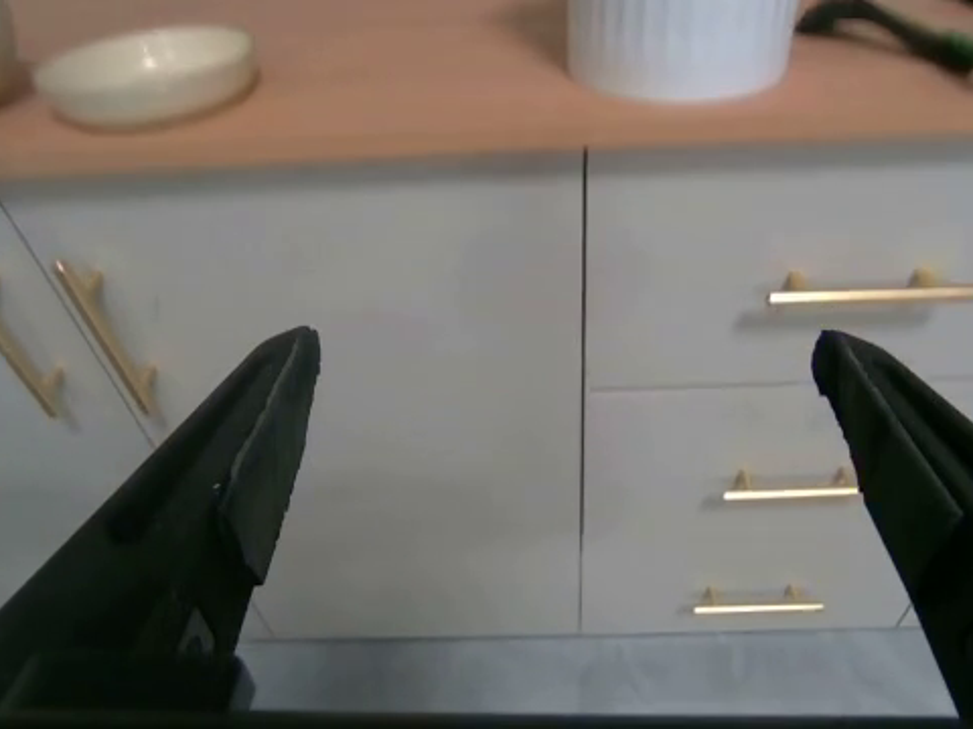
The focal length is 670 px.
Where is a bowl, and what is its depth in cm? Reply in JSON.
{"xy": [122, 98], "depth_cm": 37.7}
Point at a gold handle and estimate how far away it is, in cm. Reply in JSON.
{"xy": [82, 286], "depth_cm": 45.2}
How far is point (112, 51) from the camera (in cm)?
45.2
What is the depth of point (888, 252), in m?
0.452
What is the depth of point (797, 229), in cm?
43.7
